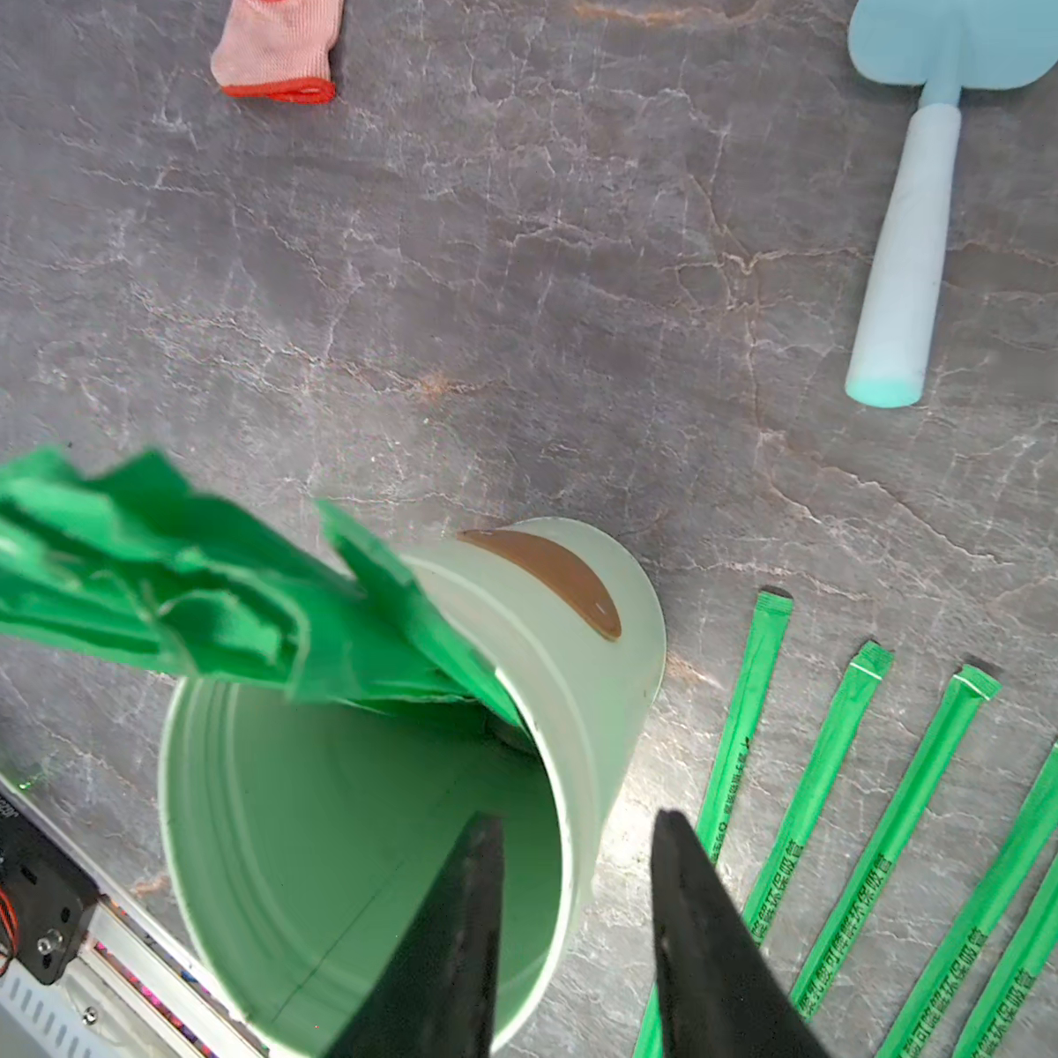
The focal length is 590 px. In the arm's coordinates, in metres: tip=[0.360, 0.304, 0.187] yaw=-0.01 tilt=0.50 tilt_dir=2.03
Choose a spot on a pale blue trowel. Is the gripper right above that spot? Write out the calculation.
Pale blue trowel: at (950, 46)
Spot straight below the gripper: (665, 633)
Offset right in the image ≈ 0.104 m
Offset up in the image ≈ 0.210 m
Image right, in the arm's axes = (cos(yaw), sin(yaw)) = (cos(-0.01), sin(-0.01)) = (1.000, -0.010)
Image up, in the arm's axes = (-sin(yaw), cos(yaw)) = (0.010, 1.000)
Move = offset right · image right + offset up · image up = 0.104 · (1.000, -0.010) + 0.210 · (0.010, 1.000) = (0.106, 0.209) m
New position = tip + move = (0.360, 0.304) + (0.106, 0.209) = (0.466, 0.513) m
Length of the move = √(0.106² + 0.209²) = 0.234 m
Lined up (within 0.02 m)? 0.234 ≥ 0.02, so no
